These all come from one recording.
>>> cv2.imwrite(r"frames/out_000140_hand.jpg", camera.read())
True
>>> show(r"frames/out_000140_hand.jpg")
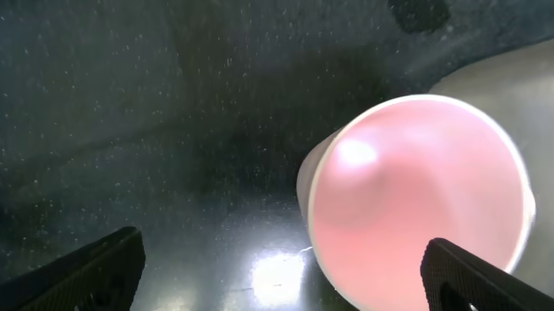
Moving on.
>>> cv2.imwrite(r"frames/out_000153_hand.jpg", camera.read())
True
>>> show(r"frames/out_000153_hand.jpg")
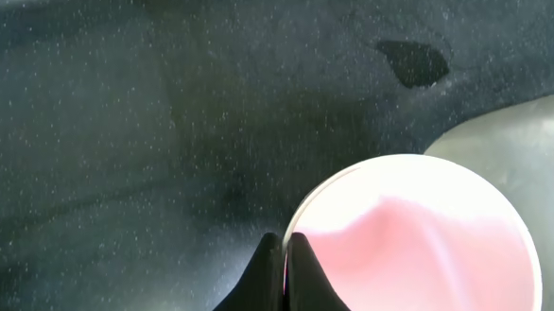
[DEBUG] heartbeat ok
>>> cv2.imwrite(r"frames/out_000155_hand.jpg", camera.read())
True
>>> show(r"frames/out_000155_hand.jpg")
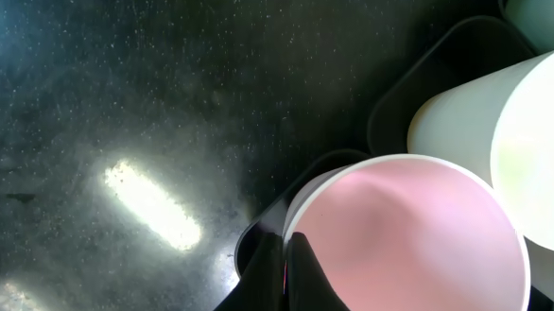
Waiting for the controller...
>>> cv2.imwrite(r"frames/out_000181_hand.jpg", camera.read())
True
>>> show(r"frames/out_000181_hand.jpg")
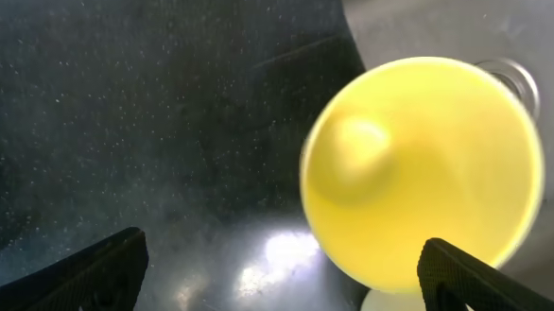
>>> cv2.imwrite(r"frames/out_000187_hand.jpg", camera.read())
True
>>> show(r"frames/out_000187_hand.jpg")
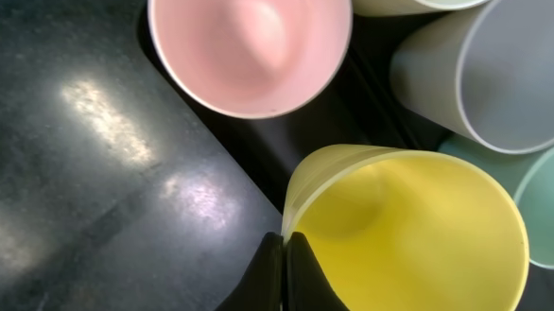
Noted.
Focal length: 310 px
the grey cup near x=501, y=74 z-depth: 6.7 inches
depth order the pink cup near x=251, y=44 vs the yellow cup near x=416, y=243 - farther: the pink cup
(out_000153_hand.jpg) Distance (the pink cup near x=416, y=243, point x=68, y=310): 6.8 inches
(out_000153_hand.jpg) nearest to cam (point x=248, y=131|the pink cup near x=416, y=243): the pink cup near x=416, y=243
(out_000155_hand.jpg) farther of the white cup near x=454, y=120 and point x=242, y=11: point x=242, y=11
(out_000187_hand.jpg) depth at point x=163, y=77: 7.9 inches
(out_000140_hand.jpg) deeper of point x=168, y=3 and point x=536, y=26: point x=536, y=26
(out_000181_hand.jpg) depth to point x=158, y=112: 6.9 inches
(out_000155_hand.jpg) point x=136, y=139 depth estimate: 7.1 inches
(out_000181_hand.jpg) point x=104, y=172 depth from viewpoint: 6.8 inches
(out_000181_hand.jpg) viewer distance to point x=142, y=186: 6.9 inches
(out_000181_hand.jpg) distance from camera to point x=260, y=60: 7.0 inches
